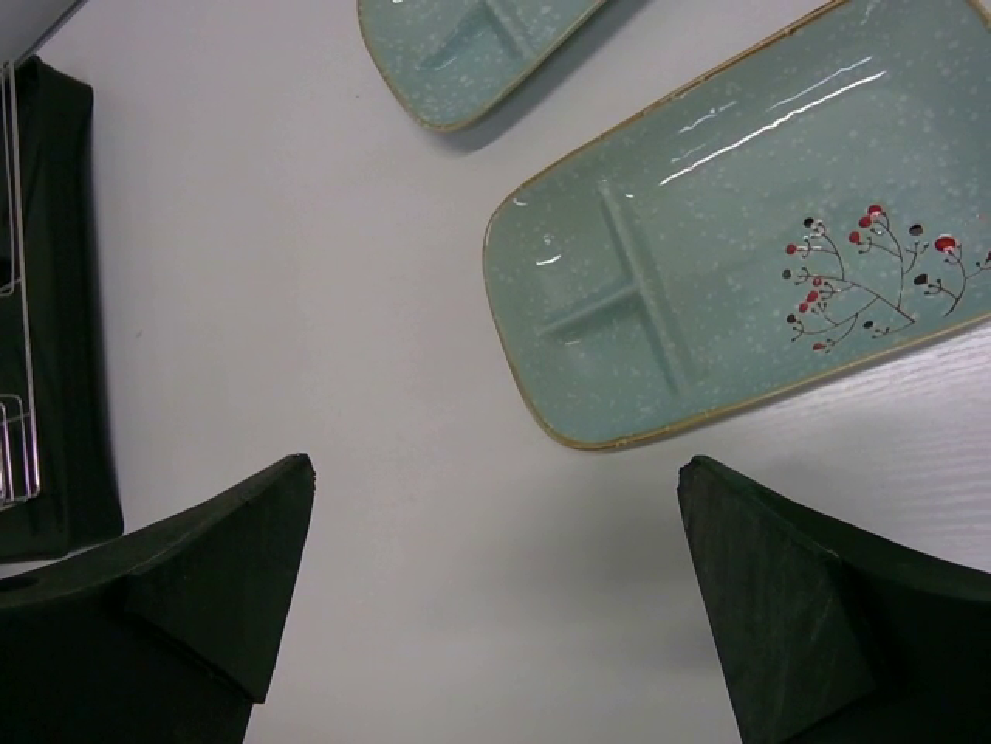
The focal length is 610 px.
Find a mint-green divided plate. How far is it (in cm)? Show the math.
Location: (779, 228)
Endpoints: (708, 75), (817, 379)
Span in the image = sqrt((817 - 708)**2 + (379 - 75)**2) = 323 px
Real span ~ 13.3 cm
Distance = focal length * real span / span in the image = 610 * 13.3 / 323 = 25.1 cm
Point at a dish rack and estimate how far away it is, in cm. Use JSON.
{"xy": [19, 422], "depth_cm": 46.7}
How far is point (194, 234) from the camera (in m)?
0.459
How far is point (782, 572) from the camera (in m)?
0.095
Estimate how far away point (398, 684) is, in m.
0.350
